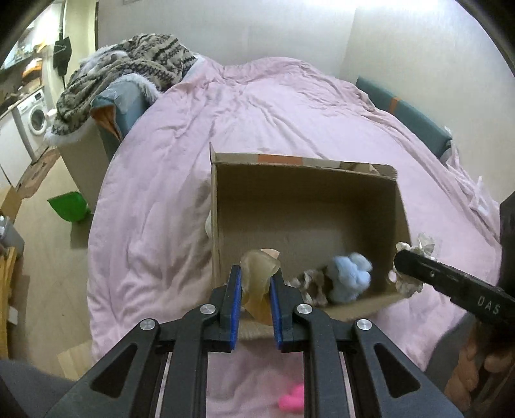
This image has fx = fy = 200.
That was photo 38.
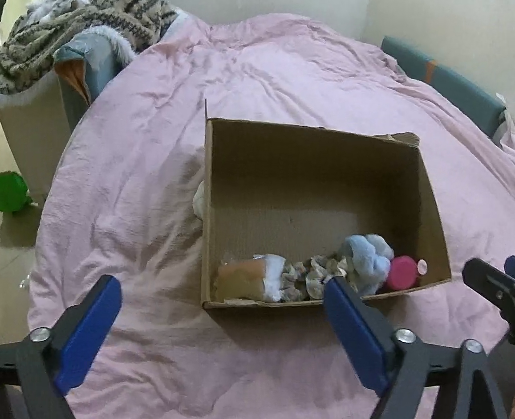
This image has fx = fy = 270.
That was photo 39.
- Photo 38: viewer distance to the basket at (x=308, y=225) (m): 0.318
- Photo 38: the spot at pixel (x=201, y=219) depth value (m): 0.333
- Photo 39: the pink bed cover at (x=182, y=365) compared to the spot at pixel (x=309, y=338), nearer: pink bed cover at (x=182, y=365)
